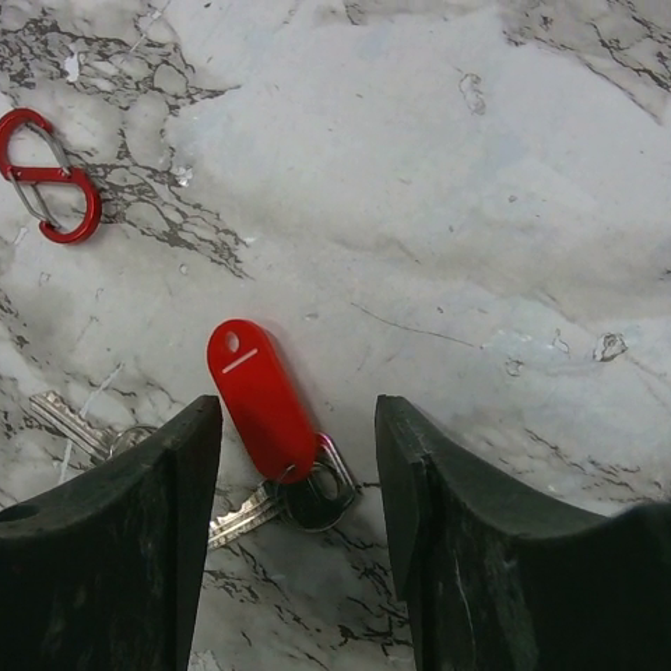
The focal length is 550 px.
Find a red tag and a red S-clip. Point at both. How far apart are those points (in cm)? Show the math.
Red tag: pixel (256, 390), depth ≈ 15.3 cm
Red S-clip: pixel (17, 118), depth ≈ 17.6 cm
Difference in the image plane ≈ 11.7 cm
Depth difference = 17.6 − 15.3 = 2.3 cm
Straight-line distance = √(difference in the image plane² + depth difference²) = √(11.7² + 2.3²) = 11.9 cm
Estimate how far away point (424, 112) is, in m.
0.156
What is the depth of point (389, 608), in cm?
15.1
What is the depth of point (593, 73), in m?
0.147
